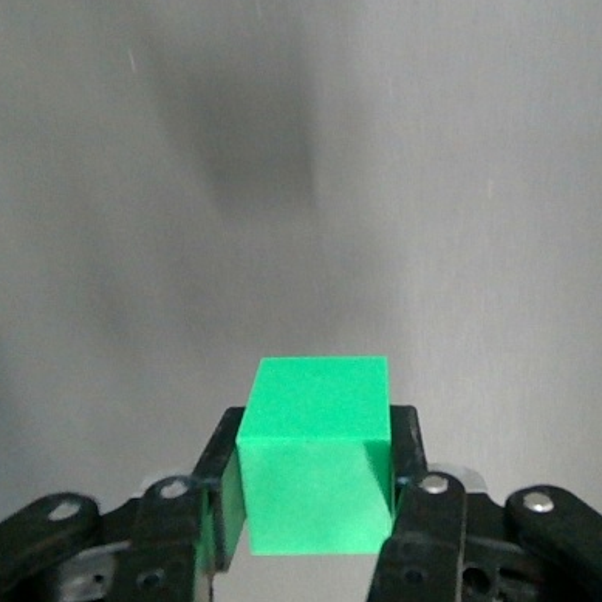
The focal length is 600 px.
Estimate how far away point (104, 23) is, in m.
0.20
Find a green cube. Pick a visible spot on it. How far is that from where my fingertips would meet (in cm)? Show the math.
Where the fingertips would meet: pixel (321, 467), depth ≈ 16.4 cm
Green cube: pixel (314, 451), depth ≈ 13.6 cm
Ahead = object depth − fingertip depth = 13.6 − 16.4 = -2.8 cm
Right of the fingertips ≈ 0.0 cm
Down from the fingertips ≈ -1.4 cm
Total distance = √(ahead² + right² + down²) = √((-2.8)² + 0.0² + (-1.4)²) = 3.1 cm
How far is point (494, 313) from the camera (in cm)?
24.7
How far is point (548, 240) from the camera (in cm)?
23.4
